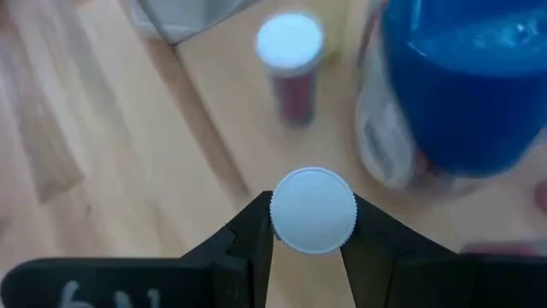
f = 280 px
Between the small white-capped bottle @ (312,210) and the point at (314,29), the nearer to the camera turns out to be the small white-capped bottle @ (312,210).
